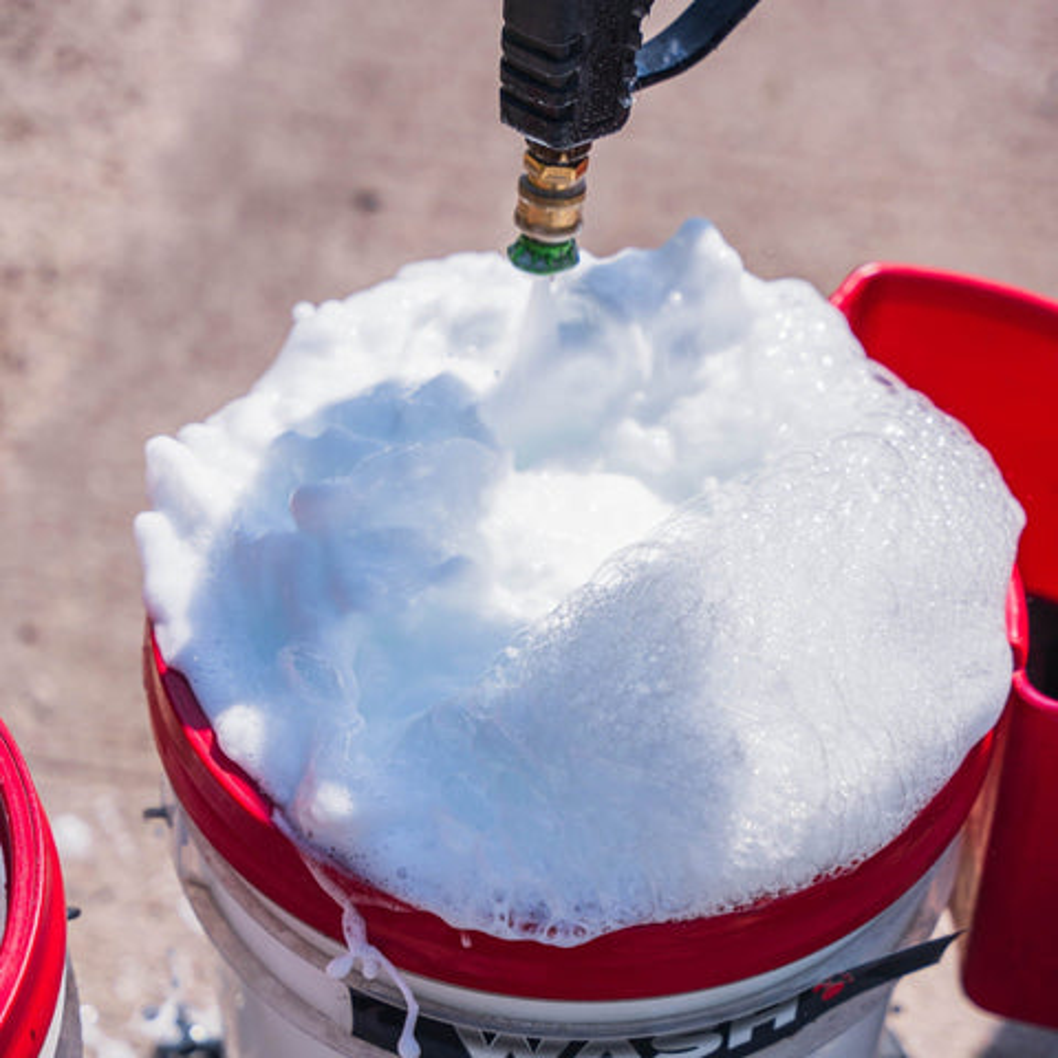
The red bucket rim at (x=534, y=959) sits 759 mm from the camera.
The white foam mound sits 790 mm from the camera.
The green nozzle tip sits 830 mm from the camera.
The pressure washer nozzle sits 816 mm from the camera.
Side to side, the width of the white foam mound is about 296 mm.
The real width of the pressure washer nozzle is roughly 22 mm.
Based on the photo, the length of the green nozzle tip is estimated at 25 mm.
